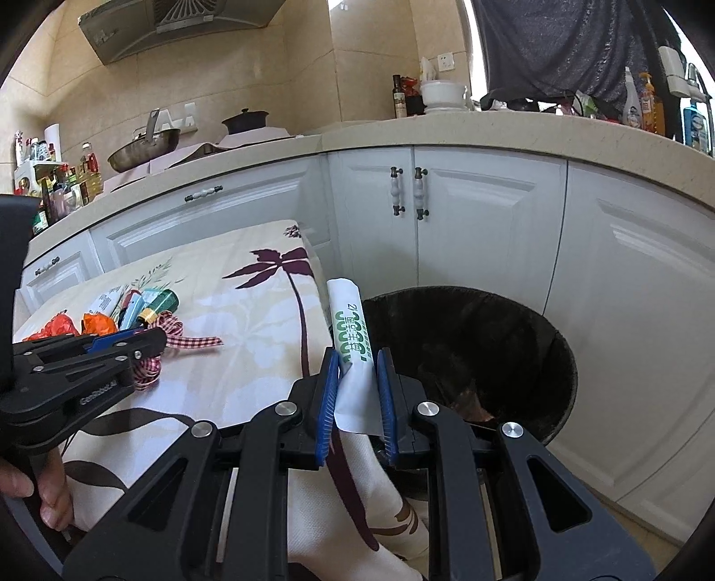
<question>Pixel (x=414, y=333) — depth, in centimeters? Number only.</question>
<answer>37.1</answer>
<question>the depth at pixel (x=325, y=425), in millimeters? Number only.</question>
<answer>75</answer>
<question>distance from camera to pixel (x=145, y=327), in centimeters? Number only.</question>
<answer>20.0</answer>
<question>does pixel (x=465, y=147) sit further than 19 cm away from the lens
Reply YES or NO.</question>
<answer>YES</answer>
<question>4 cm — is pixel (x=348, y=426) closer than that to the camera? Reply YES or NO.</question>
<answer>NO</answer>
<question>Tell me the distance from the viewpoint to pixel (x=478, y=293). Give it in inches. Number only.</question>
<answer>13.7</answer>
